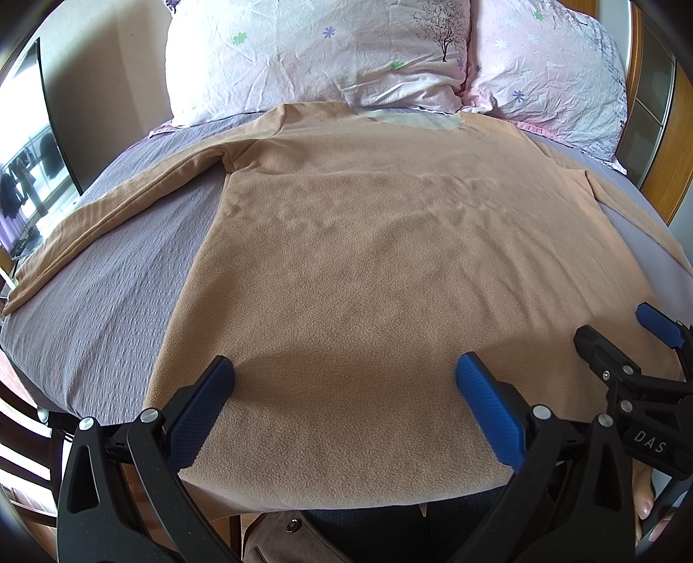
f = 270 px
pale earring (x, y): no pale earring visible
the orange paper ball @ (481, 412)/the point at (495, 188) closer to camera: not in frame
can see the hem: yes
